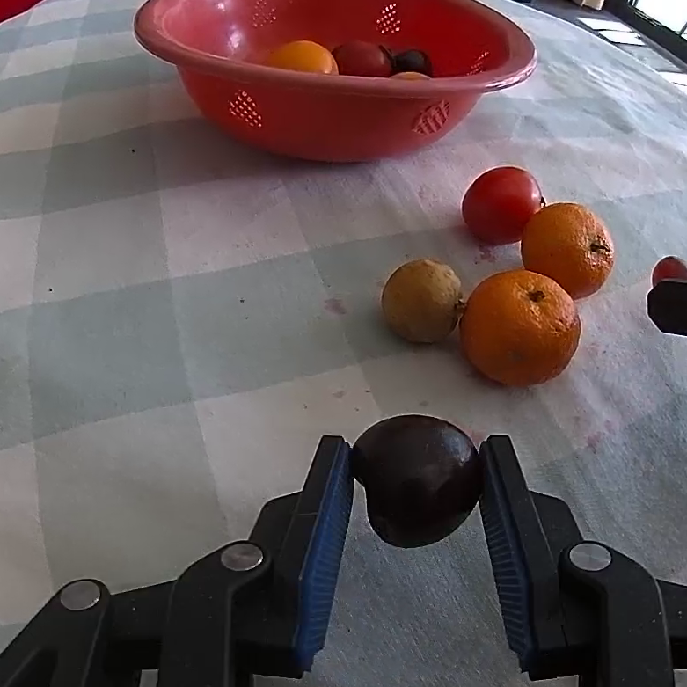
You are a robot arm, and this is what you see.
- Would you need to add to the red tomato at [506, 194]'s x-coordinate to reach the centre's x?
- no
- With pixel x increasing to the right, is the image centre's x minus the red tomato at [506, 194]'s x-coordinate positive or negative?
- negative
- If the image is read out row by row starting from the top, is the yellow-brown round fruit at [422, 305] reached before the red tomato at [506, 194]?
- no
